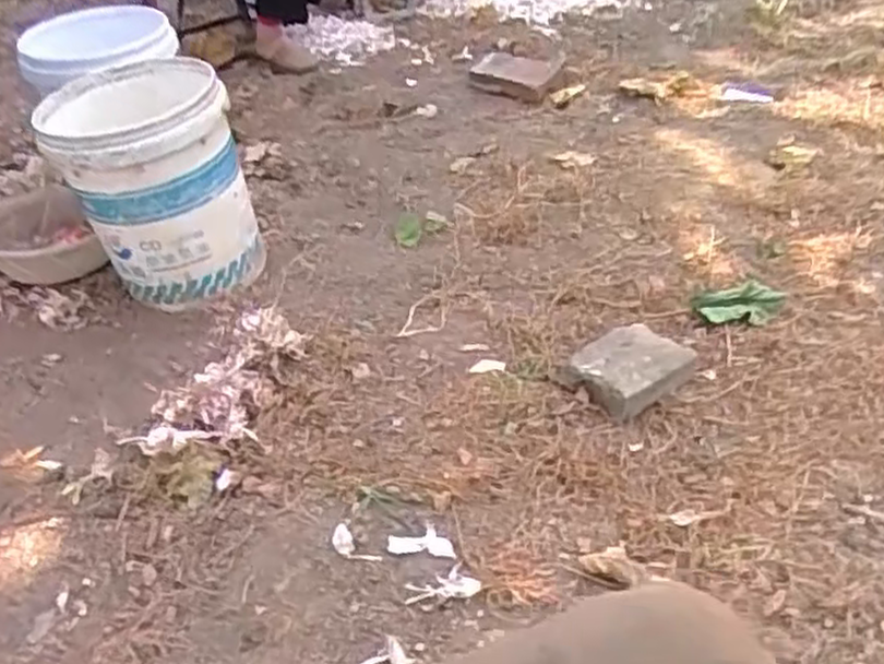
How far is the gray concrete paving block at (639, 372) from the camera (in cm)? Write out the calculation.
Opposite edges: (603, 408), (691, 348)
Physical span ≈ 15.9 cm
Apparent span = √((691 − 603)² + (408 − 348)²) = 107 px
Focal length ≈ 830 px
Depth = focal length × physical span ÷ apparent span = 830 × 15.9 ÷ 107 = 123.3 cm
